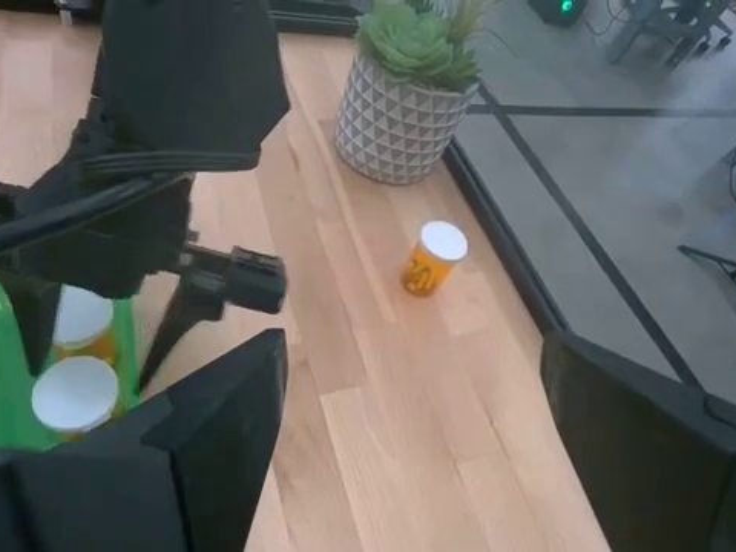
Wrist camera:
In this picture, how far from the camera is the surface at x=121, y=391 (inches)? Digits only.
14.0
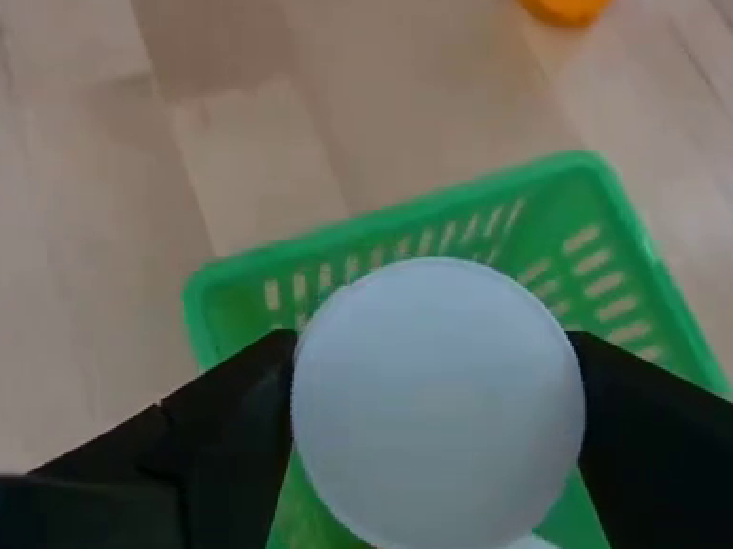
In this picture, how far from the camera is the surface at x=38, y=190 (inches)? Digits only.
7.6
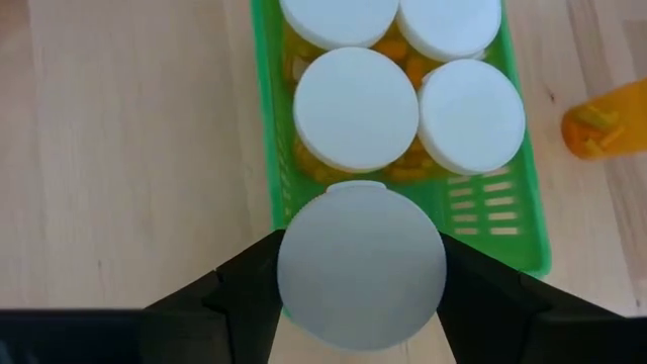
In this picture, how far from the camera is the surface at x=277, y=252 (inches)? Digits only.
3.4
